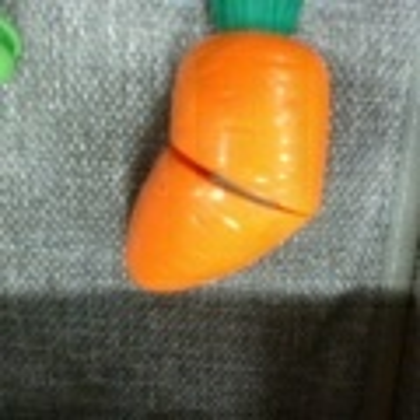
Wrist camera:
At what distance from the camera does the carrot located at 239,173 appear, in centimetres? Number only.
10.5
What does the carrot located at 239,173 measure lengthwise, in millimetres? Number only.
55
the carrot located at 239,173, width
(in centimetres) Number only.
3.3
